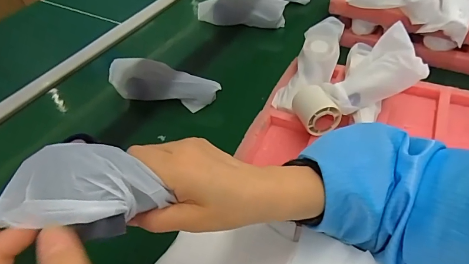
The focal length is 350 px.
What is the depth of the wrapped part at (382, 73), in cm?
51.9
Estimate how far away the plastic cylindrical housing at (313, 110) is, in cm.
51.5
